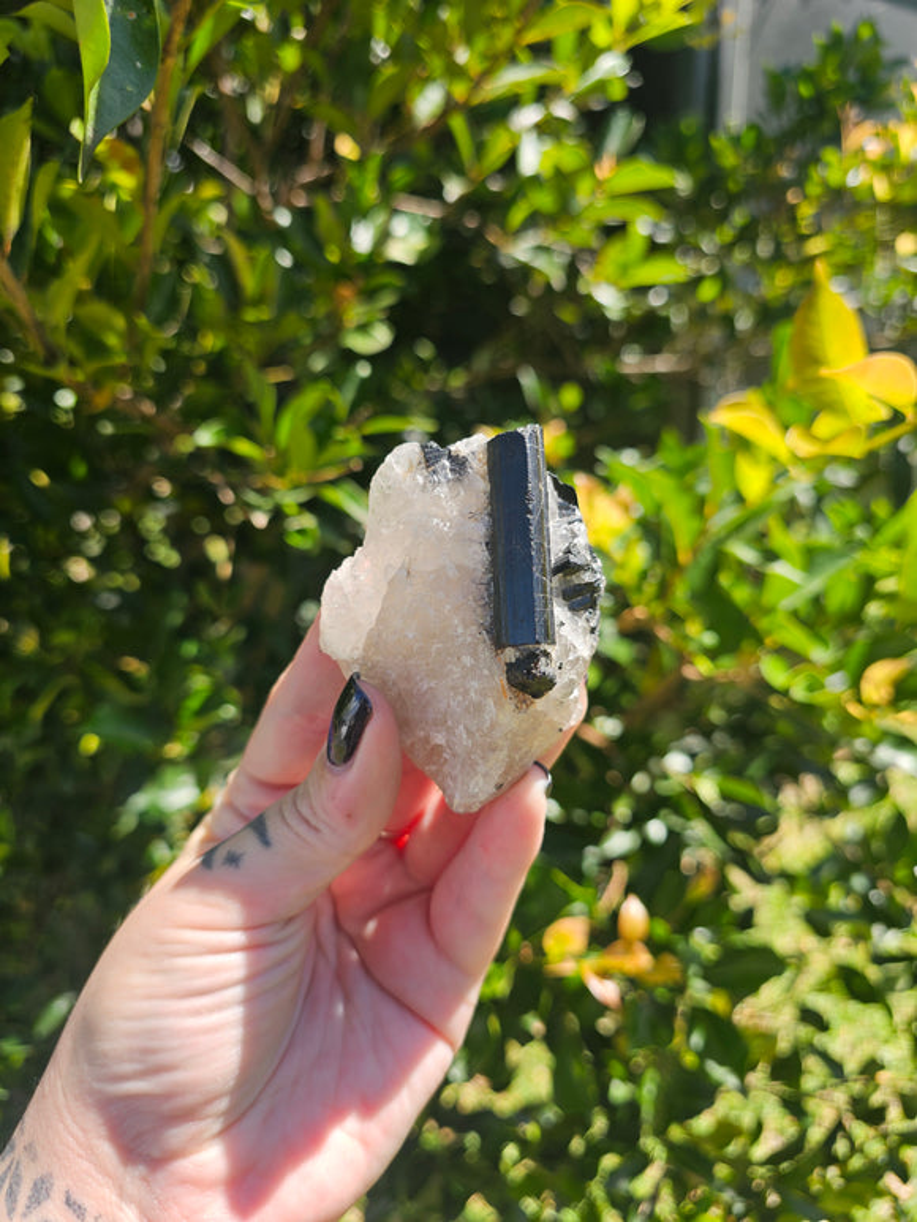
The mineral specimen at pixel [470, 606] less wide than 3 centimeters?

No

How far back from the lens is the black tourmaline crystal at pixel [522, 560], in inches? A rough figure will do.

Estimated at 10 inches.

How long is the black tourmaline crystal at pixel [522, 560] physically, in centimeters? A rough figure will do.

I'd put the black tourmaline crystal at pixel [522, 560] at 5 centimeters.

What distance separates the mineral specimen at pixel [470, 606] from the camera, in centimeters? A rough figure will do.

About 27 centimeters from the camera.

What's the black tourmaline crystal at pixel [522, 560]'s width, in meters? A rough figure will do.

That'd be about 0.01 meters.

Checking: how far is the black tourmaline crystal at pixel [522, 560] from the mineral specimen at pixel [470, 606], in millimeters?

I'd say 18 millimeters.

